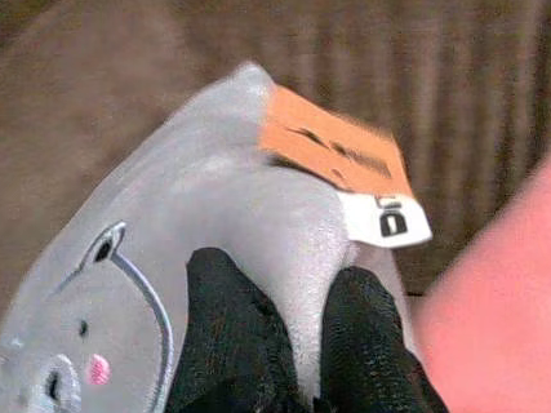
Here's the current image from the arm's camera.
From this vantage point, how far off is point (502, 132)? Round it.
Approx. 42 cm
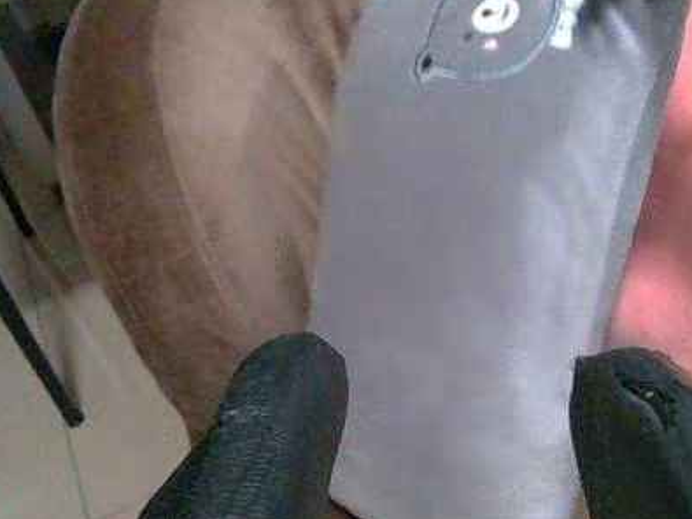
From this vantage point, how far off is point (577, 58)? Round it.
Approx. 36 cm
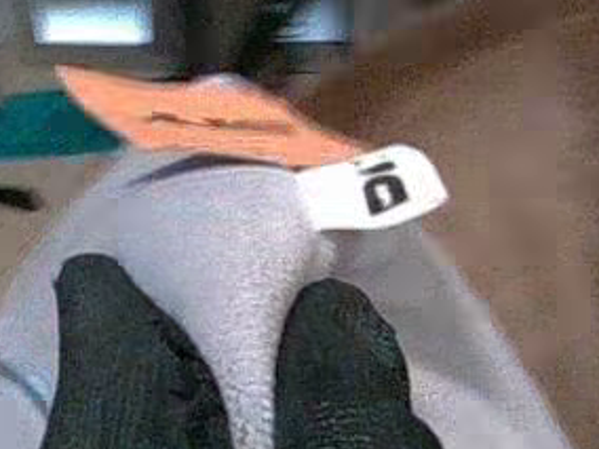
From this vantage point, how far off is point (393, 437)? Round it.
Approx. 7 cm
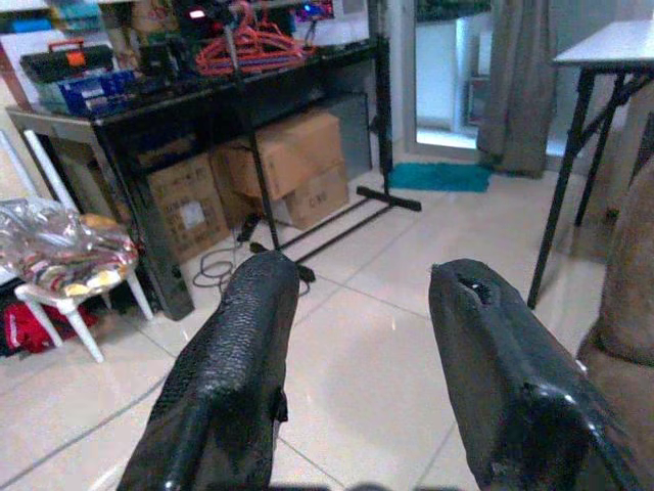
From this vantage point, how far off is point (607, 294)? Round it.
Approx. 62 cm
